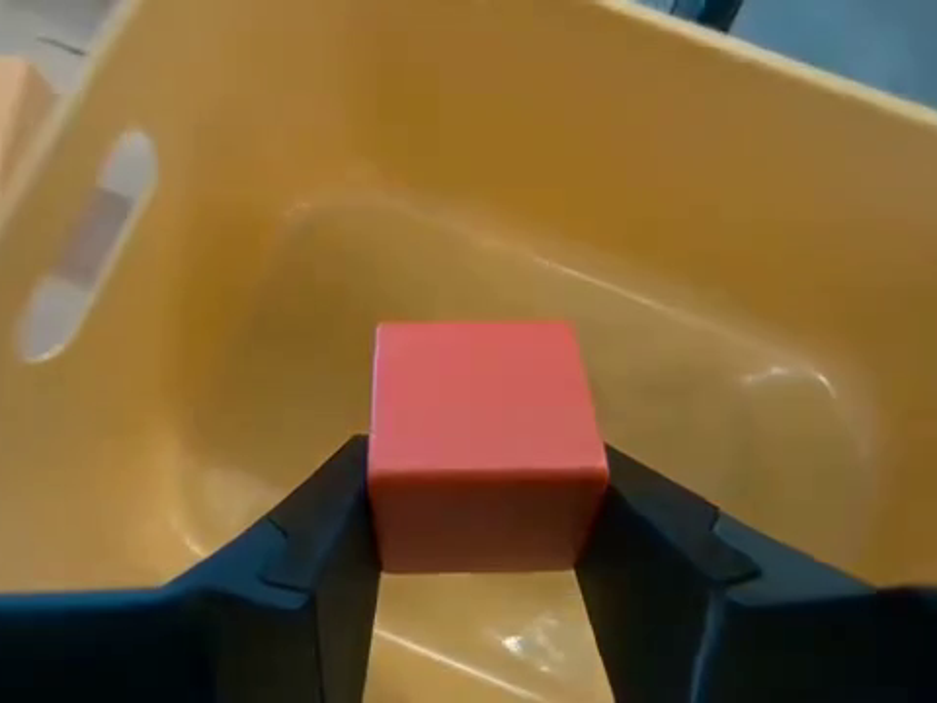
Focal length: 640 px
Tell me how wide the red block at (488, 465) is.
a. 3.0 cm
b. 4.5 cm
a.
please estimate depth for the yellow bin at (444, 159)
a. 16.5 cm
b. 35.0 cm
a.
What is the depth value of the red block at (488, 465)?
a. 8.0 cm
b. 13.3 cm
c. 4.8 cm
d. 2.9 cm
a.
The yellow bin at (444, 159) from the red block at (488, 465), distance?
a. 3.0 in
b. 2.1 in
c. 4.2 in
c.
